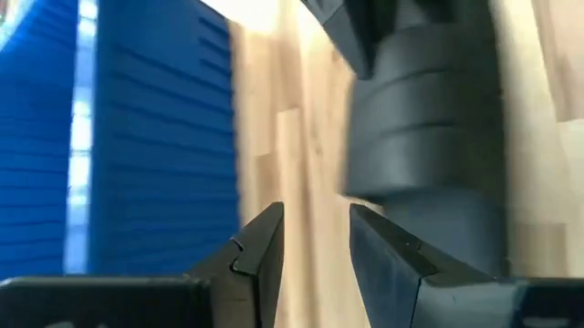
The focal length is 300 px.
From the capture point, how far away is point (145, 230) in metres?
0.274

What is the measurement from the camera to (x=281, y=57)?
378 mm

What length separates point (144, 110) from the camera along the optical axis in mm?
314

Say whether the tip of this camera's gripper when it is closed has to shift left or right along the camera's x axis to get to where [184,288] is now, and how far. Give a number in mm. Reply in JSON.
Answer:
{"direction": "left", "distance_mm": 23}

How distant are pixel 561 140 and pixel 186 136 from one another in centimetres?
34.9

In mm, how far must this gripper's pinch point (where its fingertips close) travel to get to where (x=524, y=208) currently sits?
187

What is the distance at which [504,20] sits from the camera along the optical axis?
0.744ft

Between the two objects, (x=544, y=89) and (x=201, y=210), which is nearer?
(x=544, y=89)

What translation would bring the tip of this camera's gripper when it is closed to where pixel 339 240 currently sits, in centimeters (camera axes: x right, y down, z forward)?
(3.7, 5.8, 19.5)

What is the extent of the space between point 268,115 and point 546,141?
28.1 centimetres

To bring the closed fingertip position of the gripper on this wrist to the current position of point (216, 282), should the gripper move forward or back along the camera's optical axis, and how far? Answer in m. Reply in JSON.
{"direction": "back", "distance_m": 0.074}

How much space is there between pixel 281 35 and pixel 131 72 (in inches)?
7.26

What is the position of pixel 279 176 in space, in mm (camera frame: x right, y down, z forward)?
(-18, 12, 363)

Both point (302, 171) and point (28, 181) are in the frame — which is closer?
point (302, 171)

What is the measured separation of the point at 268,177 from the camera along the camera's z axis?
37.6 centimetres

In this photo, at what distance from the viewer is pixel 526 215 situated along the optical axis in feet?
0.691

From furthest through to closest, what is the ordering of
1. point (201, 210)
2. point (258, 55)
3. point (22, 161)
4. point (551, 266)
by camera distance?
point (22, 161), point (258, 55), point (201, 210), point (551, 266)

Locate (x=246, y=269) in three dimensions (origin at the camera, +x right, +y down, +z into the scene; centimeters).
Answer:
(-1.0, 2.1, 6.0)

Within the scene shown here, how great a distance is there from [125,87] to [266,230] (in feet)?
0.955

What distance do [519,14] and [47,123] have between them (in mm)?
751

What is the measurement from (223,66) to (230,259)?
16.27 inches

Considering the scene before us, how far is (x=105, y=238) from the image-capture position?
243 millimetres

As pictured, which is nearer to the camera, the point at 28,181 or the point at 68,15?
the point at 68,15

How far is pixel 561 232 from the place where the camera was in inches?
7.82

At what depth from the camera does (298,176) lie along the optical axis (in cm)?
34.4

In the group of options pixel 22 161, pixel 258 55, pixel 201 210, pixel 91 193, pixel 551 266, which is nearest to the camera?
pixel 551 266

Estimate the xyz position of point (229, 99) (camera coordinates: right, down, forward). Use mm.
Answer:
(-94, -98, 431)
